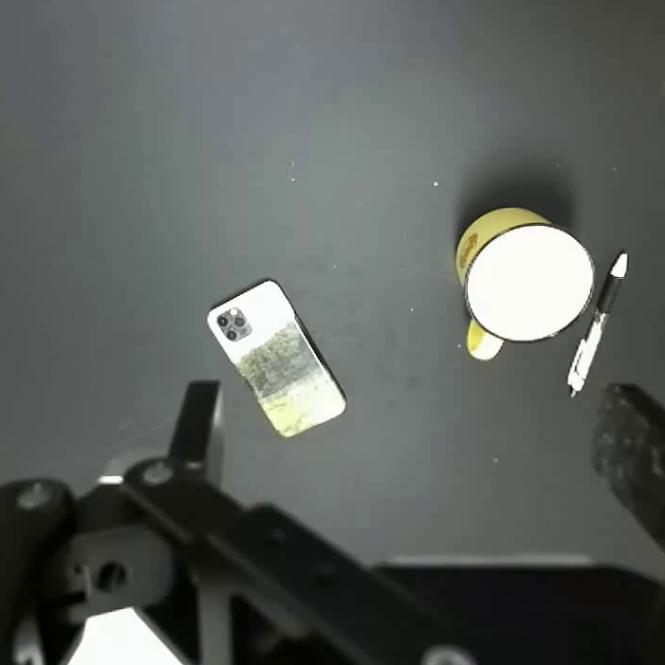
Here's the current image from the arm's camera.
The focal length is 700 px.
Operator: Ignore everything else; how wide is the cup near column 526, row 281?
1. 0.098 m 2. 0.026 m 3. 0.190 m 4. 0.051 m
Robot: 1.
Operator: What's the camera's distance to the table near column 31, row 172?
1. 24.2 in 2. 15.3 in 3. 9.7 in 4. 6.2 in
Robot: 1.
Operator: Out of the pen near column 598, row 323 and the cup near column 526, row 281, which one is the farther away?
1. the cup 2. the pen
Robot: 2.
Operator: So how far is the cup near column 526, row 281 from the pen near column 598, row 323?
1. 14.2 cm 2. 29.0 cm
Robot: 1.
